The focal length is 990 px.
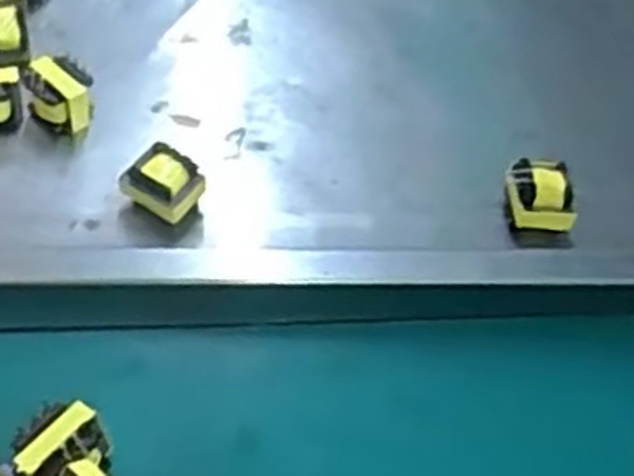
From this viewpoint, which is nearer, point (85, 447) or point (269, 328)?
point (85, 447)

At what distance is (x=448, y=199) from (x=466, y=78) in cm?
6.4

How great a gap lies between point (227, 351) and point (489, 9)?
198 millimetres

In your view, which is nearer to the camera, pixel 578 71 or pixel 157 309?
pixel 157 309

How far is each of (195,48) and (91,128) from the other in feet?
0.190

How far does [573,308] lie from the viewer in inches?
13.30

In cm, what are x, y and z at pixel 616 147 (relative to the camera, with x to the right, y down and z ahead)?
(11.3, -3.4, 38.1)

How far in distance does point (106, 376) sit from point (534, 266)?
14.0 centimetres

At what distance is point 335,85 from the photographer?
38.8 cm

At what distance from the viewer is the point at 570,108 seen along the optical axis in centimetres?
39.1

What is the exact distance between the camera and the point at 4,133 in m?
0.363

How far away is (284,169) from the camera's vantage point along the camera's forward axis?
362mm

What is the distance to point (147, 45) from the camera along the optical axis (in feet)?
1.290

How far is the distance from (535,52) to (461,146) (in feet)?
0.205

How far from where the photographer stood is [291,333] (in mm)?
323

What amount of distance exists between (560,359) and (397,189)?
0.081 m

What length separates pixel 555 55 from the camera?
1.338 feet

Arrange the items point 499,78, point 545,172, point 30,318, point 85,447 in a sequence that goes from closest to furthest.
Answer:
1. point 85,447
2. point 30,318
3. point 545,172
4. point 499,78

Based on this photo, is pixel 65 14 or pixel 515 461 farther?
pixel 65 14

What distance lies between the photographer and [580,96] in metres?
0.394

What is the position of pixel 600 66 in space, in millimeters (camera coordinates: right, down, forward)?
(115, -70, 405)

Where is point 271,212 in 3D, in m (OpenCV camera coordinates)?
(-0.016, -0.009, 0.350)

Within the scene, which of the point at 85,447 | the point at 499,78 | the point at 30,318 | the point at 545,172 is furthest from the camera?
the point at 499,78
